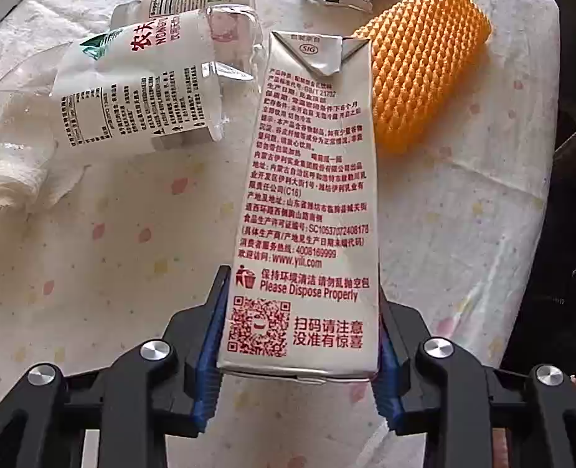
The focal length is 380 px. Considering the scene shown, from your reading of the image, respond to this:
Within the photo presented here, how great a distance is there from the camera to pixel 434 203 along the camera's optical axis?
0.584 ft

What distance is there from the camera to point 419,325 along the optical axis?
0.091 m

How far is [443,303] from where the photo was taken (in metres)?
0.161

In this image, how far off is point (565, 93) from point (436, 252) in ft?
3.998

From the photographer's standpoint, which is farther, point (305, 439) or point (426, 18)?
point (426, 18)

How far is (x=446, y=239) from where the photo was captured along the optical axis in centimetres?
17.2

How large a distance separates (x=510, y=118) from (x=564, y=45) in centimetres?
99.1

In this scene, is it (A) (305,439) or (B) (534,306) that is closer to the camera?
(A) (305,439)

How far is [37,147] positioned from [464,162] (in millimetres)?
223

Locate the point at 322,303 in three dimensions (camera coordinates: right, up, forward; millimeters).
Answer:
(8, -17, 94)

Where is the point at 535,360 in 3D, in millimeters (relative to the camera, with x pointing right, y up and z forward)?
(165, -91, 210)

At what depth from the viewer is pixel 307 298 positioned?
94 millimetres

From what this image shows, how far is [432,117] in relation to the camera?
182mm

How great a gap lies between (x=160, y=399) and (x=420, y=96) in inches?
6.77

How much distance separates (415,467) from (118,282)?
15.7 cm

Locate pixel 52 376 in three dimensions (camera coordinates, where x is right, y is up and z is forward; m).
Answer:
(-0.050, -0.033, 0.068)

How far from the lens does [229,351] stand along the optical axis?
0.284 ft

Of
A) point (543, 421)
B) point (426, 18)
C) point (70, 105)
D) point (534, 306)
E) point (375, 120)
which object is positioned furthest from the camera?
point (534, 306)

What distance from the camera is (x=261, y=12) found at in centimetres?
22.8

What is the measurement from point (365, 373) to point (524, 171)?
0.163 metres

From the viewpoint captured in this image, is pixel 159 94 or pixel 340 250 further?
pixel 159 94

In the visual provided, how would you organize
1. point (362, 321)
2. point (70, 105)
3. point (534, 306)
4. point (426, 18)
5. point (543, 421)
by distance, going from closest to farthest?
point (543, 421), point (362, 321), point (70, 105), point (426, 18), point (534, 306)

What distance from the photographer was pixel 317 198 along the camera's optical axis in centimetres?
10.2
